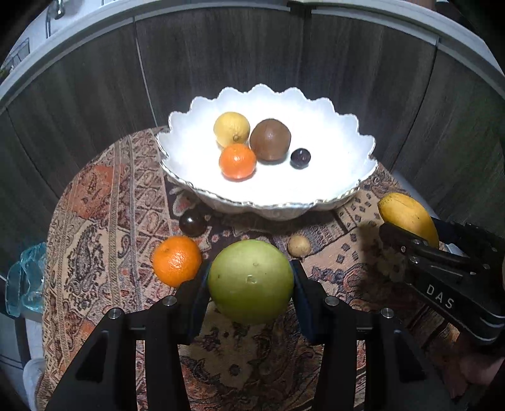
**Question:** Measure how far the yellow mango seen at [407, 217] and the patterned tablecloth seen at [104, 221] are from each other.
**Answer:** About 13.4 inches

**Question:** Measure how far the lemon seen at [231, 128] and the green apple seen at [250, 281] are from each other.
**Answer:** About 8.6 inches

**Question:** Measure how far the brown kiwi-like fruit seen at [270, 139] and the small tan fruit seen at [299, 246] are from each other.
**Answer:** About 5.4 inches

